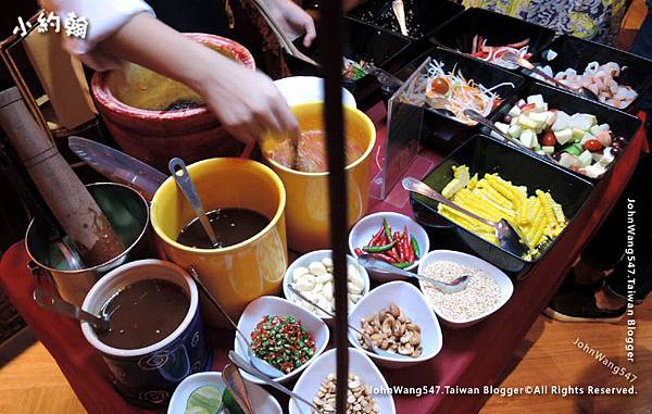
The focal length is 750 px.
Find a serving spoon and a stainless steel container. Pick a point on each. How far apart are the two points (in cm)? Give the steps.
Serving spoon: at (499, 226), depth ≈ 102.5 cm
Stainless steel container: at (121, 222), depth ≈ 95.6 cm
Difference across the image ≈ 49.8 cm
Depth difference = 102.5 − 95.6 = 6.9 cm
Straight-line distance = √(difference across the image² + depth difference²) = √(49.8² + 6.9²) = 50.3 cm
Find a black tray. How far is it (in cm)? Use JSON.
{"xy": [508, 170], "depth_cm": 112.8}
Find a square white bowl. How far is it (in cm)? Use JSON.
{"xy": [410, 310], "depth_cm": 93.5}
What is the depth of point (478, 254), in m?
0.99
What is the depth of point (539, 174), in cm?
110.6
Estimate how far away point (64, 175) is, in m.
0.87
